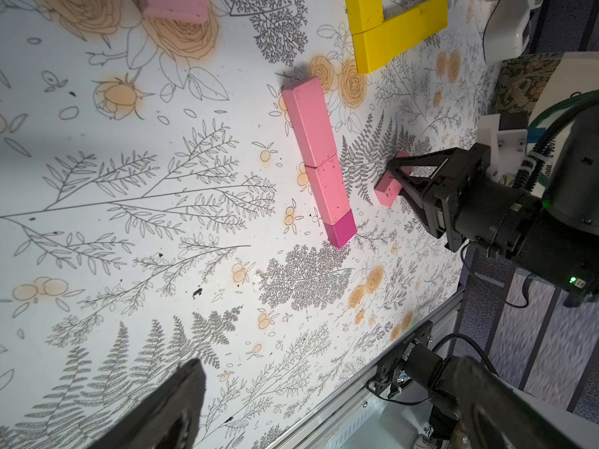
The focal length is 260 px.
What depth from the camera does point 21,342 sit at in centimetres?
15.0

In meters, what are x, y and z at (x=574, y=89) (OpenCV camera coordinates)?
(0.422, -0.194, 0.350)

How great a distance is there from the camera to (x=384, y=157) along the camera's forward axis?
0.298 meters

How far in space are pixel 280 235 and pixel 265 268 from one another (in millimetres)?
31

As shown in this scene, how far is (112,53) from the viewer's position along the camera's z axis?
13.9cm

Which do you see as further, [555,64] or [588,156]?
[555,64]

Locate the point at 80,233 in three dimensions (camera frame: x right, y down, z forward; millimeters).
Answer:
(-116, 4, 151)

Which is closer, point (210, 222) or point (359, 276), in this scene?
point (210, 222)

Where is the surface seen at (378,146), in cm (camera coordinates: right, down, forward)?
(9.1, -8.4, 28.6)

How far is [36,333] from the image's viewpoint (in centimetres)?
15.2

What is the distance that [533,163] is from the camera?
0.222 m

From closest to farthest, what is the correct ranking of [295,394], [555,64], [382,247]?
[295,394] → [382,247] → [555,64]

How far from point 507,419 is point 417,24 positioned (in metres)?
0.310

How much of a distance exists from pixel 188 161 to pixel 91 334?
0.112 m

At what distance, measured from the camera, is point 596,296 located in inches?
6.19

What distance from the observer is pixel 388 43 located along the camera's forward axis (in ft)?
0.759

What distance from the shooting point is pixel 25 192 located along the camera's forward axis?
0.444 feet

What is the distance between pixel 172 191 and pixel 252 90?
83 mm

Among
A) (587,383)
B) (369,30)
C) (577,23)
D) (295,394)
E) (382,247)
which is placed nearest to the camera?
(369,30)

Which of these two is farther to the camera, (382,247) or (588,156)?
(382,247)

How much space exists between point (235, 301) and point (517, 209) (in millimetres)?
245

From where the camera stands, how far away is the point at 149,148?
15.9 cm

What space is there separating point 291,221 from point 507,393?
0.618ft
